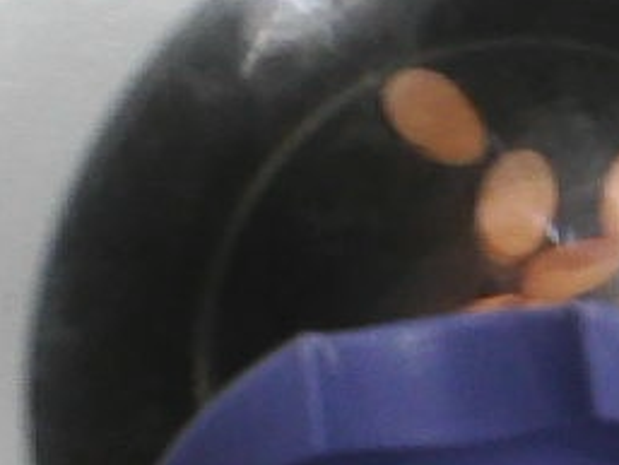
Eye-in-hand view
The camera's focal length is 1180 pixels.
Seen from the camera, point column 71, row 107 lies at a depth of 11.4 in.
From the viewpoint of this photo, point column 617, row 234 is 9.9 in away.
Given point column 608, row 425 and point column 297, row 119, the farther one from the lens is point column 297, row 119.
From the viewpoint of this photo, point column 485, row 181 is 10.1 in away.
The distance separating point column 292, row 136 and point column 485, row 181 is roughly 1.7 in.
Point column 528, row 434 and point column 292, row 136 differ in depth, and the closer of them is point column 528, row 434.
Between point column 617, row 234 and point column 71, row 107, the distance is 5.1 in.
